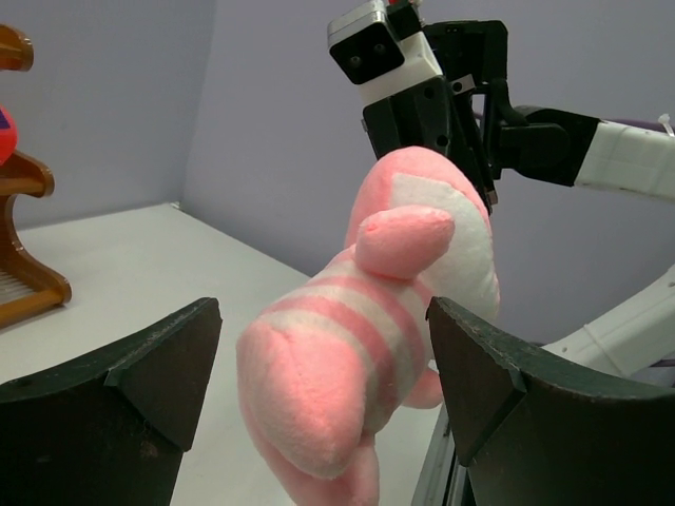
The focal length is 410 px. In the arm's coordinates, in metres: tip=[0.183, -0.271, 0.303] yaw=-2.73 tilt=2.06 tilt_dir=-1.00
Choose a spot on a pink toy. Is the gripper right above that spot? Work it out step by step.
Pink toy: at (339, 353)
Where the gripper would land: (324, 303)
Gap right in the image ≈ 0.006 m
Gap up in the image ≈ -0.026 m
Image right, in the arm's axes = (cos(yaw), sin(yaw)) = (cos(-2.73), sin(-2.73)) = (-0.916, -0.400)
Image up, in the arm's axes = (-sin(yaw), cos(yaw)) = (0.400, -0.916)
Move = gap right × image right + gap up × image up = 0.006 × (-0.916, -0.400) + (-0.026) × (0.400, -0.916) = (-0.016, 0.021) m
Goal = tip + move = (0.183, -0.271) + (-0.016, 0.021) = (0.167, -0.250) m
Length of the move = √((-0.016)² + 0.021²) = 0.026 m
Lined up (within 0.02 m)? 0.026 ≥ 0.02, so no
